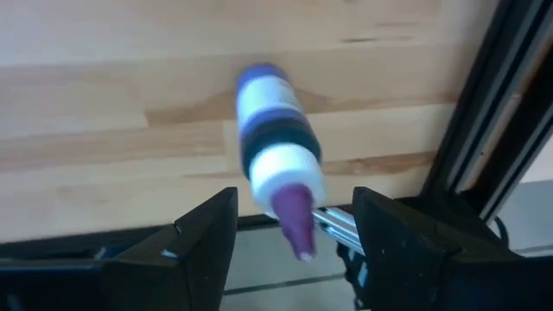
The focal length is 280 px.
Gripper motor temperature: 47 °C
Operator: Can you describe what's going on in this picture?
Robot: A bottle-like object with white, dark blue and purple parts sits between the two black fingers of a gripper. Behind it is a pale striped surface that looks like wood, with black bars along the right side and a light grey area below. The picture is somewhat blurry.
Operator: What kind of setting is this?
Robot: It looks like an indoor work area with a tabletop and black framing beside a pale floor.
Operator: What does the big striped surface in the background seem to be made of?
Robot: Light-coloured wood
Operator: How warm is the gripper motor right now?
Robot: 47 °C
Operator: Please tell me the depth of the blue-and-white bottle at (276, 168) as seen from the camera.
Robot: Roughly 0.099 m from the viewpoint.
